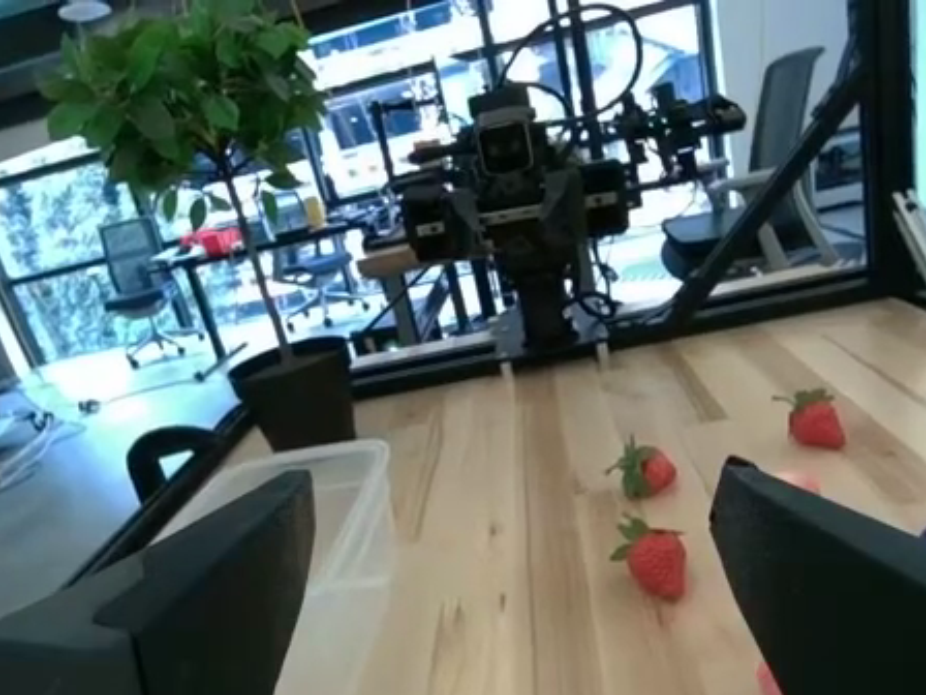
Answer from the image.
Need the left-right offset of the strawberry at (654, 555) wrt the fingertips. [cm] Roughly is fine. 10 cm to the right
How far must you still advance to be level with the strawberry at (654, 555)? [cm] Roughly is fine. 21 cm
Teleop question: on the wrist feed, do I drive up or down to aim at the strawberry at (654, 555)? down
